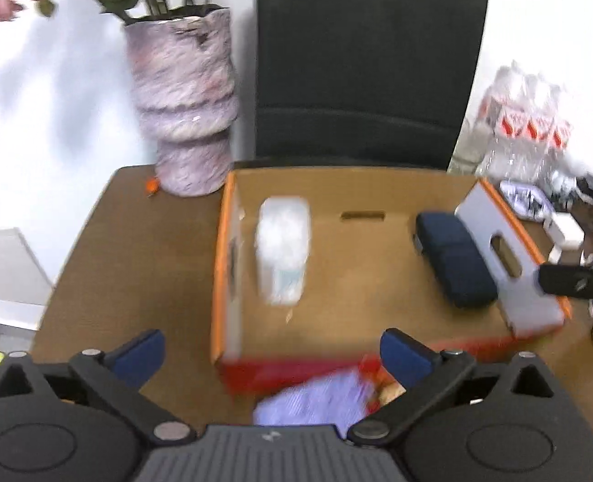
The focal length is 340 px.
deeper of the brown wooden table at x=118, y=271 and the surface at x=375, y=1: the brown wooden table at x=118, y=271
the blurred purple packet camera depth: 0.219 metres
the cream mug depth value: cream mug not visible
can see the frosted translucent plastic container: true
